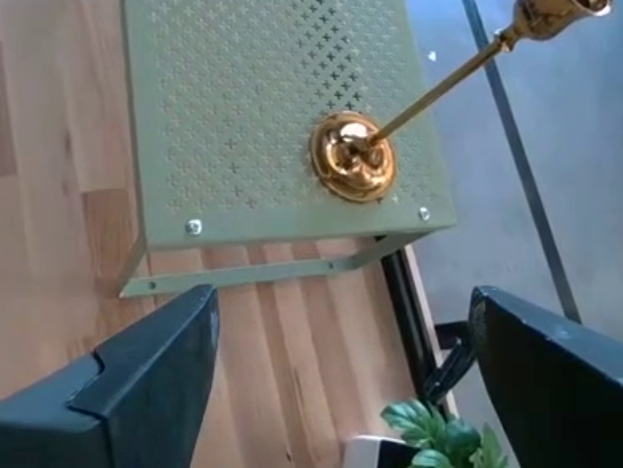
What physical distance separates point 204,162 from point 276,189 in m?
0.049

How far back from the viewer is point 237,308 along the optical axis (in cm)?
46.3

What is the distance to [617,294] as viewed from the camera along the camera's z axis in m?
1.979

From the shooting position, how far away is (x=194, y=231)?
0.306 m

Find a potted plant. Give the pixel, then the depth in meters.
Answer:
(439, 455), 0.373 meters

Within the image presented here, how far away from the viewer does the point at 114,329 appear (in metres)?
0.416

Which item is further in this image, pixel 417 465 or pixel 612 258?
pixel 612 258

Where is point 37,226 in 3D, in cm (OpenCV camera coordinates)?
(-21.8, -0.6, 40.9)

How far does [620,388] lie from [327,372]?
17.09 inches

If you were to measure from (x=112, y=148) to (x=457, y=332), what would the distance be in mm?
382

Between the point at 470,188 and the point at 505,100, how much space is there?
0.455m

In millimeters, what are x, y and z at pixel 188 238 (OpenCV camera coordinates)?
(-73, 2, 304)

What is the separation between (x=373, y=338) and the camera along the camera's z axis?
20.28 inches

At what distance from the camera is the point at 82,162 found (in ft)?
1.426

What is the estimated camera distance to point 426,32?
1910mm

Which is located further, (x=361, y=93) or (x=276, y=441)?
(x=276, y=441)

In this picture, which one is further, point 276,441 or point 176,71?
point 276,441

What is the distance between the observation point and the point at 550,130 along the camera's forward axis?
2049 millimetres
